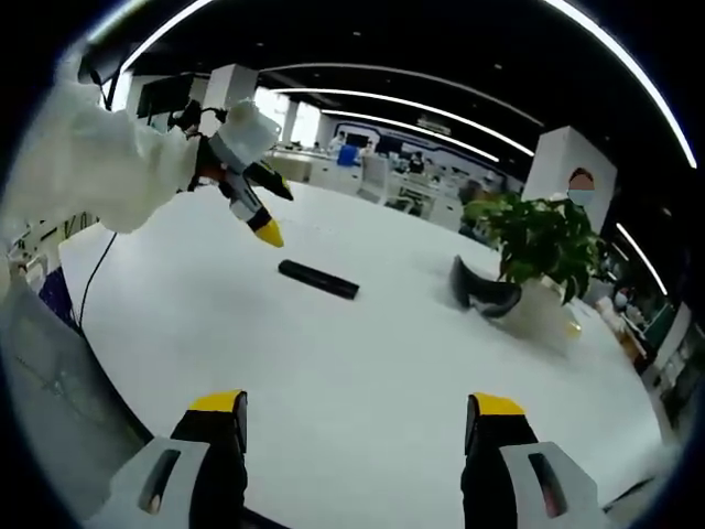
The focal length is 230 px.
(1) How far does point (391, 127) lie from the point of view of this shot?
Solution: 4.49 m.
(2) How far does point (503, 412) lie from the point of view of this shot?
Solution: 0.07 m.
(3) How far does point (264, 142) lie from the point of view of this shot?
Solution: 0.21 m.
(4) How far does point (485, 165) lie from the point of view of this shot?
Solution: 4.21 m.
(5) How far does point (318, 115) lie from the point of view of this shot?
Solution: 4.55 m.
